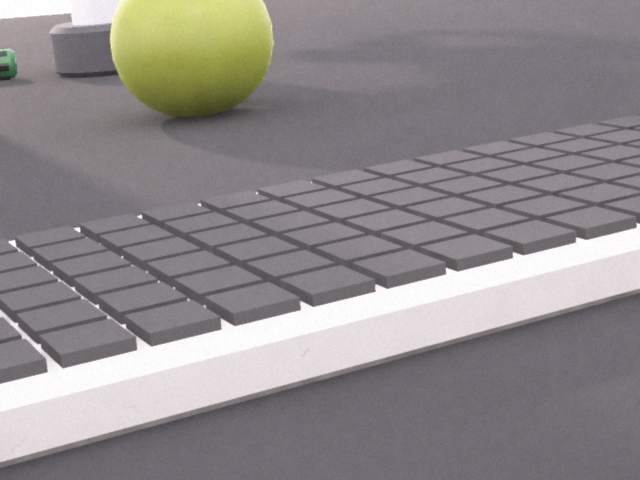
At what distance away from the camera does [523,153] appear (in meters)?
0.407

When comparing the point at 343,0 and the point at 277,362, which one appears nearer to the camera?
the point at 277,362

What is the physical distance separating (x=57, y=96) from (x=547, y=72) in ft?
0.997

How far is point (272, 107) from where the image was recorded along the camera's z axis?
66.7 centimetres

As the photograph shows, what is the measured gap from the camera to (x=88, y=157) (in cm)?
57.1

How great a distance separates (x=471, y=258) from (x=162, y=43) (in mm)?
352

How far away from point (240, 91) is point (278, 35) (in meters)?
0.423

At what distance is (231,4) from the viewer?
0.623m

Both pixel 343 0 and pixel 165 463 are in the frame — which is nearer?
pixel 165 463

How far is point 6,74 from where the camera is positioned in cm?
90.4

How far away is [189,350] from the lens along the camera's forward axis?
260 millimetres

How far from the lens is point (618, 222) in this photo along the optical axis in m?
0.316

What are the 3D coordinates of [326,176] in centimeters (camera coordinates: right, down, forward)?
(0.2, -2.0, 40.0)

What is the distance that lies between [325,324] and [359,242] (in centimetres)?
5.1

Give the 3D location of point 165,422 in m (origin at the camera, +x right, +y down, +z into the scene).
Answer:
(-0.032, 0.037, 0.260)

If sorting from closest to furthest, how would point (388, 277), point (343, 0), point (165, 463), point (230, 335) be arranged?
point (165, 463)
point (230, 335)
point (388, 277)
point (343, 0)

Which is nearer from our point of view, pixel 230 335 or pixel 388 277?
pixel 230 335

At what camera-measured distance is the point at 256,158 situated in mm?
532

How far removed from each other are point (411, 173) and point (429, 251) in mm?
90

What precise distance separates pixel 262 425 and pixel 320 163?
26.4 cm

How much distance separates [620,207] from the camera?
32.9cm

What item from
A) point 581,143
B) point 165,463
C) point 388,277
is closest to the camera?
point 165,463

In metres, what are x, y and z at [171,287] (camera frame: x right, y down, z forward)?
(-0.034, 0.011, 0.295)
